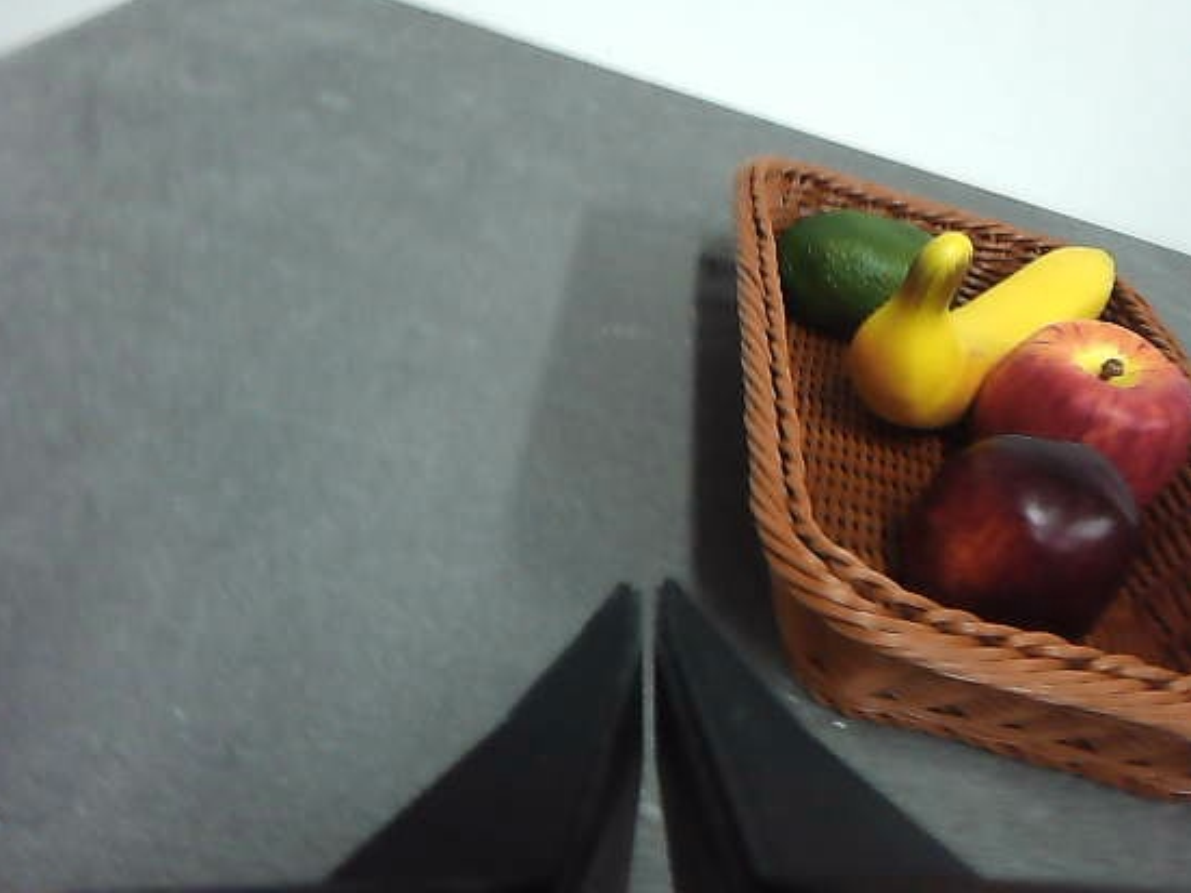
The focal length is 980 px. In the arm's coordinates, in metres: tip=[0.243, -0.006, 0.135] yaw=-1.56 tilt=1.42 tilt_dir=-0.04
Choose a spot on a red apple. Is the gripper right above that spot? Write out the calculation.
Red apple: at (1088, 401)
Spot straight below the gripper: below the image
Offset right in the image ≈ 0.162 m
Offset up in the image ≈ 0.187 m
Image right, in the arm's axes = (cos(yaw), sin(yaw)) = (cos(-1.56), sin(-1.56)) = (0.011, -1.000)
Image up, in the arm's axes = (-sin(yaw), cos(yaw)) = (1.000, 0.011)
Move = offset right * image right + offset up * image up = 0.162 * (0.011, -1.000) + 0.187 * (1.000, 0.011) = (0.189, -0.160) m
Target = tip + move = (0.243, -0.006) + (0.189, -0.160) = (0.432, -0.166) m
Distance to move = sqrt(0.189^2 + (-0.160)^2) = 0.248 m
Lined up (within 0.02 m)? 0.248 >= 0.02, so no
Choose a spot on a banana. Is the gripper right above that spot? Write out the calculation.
Banana: at (1032, 299)
Spot straight below the gripper: below the image
Offset right in the image ≈ 0.175 m
Offset up in the image ≈ 0.276 m
Image right, in the arm's axes = (cos(yaw), sin(yaw)) = (cos(-1.56), sin(-1.56)) = (0.011, -1.000)
Image up, in the arm's axes = (-sin(yaw), cos(yaw)) = (1.000, 0.011)
Move = offset right * image right + offset up * image up = 0.175 * (0.011, -1.000) + 0.276 * (1.000, 0.011) = (0.278, -0.172) m
Target = tip + move = (0.243, -0.006) + (0.278, -0.172) = (0.521, -0.178) m
Distance to move = sqrt(0.278^2 + (-0.172)^2) = 0.327 m
Lined up (within 0.02 m)? 0.327 >= 0.02, so no
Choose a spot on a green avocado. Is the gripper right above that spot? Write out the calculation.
Green avocado: at (852, 267)
Spot straight below the gripper: below the image
Offset right in the image ≈ 0.103 m
Offset up in the image ≈ 0.289 m
Image right, in the arm's axes = (cos(yaw), sin(yaw)) = (cos(-1.56), sin(-1.56)) = (0.011, -1.000)
Image up, in the arm's axes = (-sin(yaw), cos(yaw)) = (1.000, 0.011)
Move = offset right * image right + offset up * image up = 0.103 * (0.011, -1.000) + 0.289 * (1.000, 0.011) = (0.290, -0.100) m
Target = tip + move = (0.243, -0.006) + (0.290, -0.100) = (0.533, -0.106) m
Distance to move = sqrt(0.290^2 + (-0.100)^2) = 0.307 m
Lined up (within 0.02 m)? 0.307 >= 0.02, so no
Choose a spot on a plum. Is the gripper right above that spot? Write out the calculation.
Plum: at (1023, 530)
Spot straight below the gripper: below the image
Offset right in the image ≈ 0.119 m
Offset up in the image ≈ 0.119 m
Image right, in the arm's axes = (cos(yaw), sin(yaw)) = (cos(-1.56), sin(-1.56)) = (0.011, -1.000)
Image up, in the arm's axes = (-sin(yaw), cos(yaw)) = (1.000, 0.011)
Move = offset right * image right + offset up * image up = 0.119 * (0.011, -1.000) + 0.119 * (1.000, 0.011) = (0.120, -0.118) m
Target = tip + move = (0.243, -0.006) + (0.120, -0.118) = (0.363, -0.124) m
Distance to move = sqrt(0.120^2 + (-0.118)^2) = 0.168 m
Lined up (within 0.02 m)? 0.168 >= 0.02, so no
